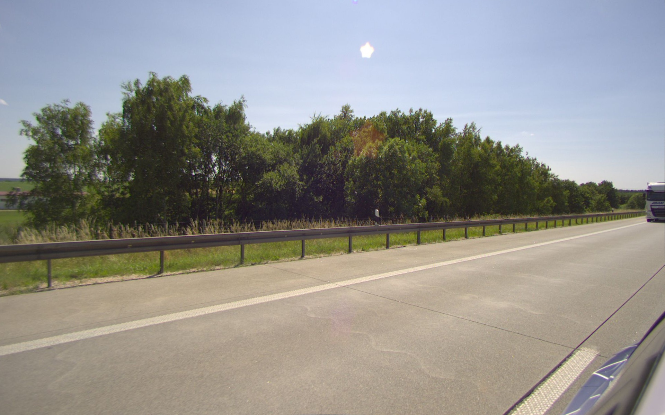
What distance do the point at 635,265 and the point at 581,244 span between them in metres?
5.18

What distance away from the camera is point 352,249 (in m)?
12.1

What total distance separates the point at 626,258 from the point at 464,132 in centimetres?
3669

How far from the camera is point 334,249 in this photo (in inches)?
465

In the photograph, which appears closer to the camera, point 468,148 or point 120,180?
point 120,180

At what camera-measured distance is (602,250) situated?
11537mm

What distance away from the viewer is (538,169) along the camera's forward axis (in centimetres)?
6083

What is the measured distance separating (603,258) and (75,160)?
27385 millimetres

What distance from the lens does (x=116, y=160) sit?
21.9 meters

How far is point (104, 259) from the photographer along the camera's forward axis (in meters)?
8.34

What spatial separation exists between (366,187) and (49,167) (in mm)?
21631

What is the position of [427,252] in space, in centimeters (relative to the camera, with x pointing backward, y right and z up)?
(-1099, 317, -150)

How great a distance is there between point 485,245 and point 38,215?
26759 millimetres

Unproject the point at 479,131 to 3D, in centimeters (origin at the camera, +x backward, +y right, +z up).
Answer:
(-4832, 2130, 980)

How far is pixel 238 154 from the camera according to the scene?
85.1ft

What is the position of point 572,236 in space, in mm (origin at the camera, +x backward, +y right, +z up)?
(-16880, 12006, -1576)

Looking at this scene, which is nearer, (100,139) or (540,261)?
(540,261)

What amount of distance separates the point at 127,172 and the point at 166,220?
422cm

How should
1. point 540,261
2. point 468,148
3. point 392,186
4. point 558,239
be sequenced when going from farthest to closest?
point 468,148 > point 392,186 > point 558,239 > point 540,261

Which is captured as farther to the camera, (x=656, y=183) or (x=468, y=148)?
(x=468, y=148)

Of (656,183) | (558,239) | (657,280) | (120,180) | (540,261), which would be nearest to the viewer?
(657,280)

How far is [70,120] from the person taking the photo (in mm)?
23570

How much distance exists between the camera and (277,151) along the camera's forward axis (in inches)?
1086
